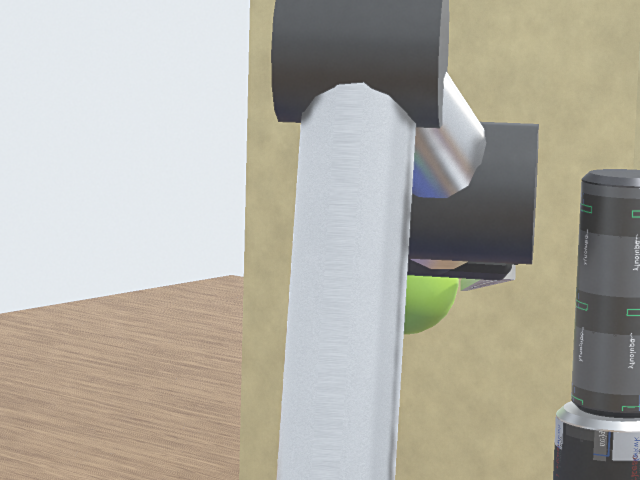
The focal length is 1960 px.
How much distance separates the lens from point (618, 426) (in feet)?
3.529

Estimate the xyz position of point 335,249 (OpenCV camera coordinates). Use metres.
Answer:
(0.008, 0.005, 0.984)

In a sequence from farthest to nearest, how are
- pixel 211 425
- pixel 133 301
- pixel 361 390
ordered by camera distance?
pixel 133 301
pixel 211 425
pixel 361 390

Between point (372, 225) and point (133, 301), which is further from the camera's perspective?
point (133, 301)

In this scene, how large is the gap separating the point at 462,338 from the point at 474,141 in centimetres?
245.4

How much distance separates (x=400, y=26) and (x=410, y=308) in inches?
14.46

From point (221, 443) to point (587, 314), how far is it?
12.622ft

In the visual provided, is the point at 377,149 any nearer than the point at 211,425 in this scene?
Yes

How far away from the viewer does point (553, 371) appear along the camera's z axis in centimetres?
338.5

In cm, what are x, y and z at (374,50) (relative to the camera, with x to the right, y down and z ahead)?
(2.8, -9.6, 99.0)

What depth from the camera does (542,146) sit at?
3355 millimetres

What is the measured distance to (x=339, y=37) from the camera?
993 mm

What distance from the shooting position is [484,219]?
106.7 centimetres

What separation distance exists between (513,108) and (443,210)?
7.681 feet

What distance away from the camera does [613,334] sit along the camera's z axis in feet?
3.531

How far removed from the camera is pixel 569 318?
335.4 cm

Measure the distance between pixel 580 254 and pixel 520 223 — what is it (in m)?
0.047

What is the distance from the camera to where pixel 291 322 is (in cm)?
99.5

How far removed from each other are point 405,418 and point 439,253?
252.8 centimetres

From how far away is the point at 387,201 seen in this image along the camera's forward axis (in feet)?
3.256

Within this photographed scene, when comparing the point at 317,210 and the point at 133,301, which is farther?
the point at 133,301

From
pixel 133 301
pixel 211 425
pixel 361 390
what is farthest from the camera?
pixel 133 301

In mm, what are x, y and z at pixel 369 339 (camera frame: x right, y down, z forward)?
(25, 50, 978)
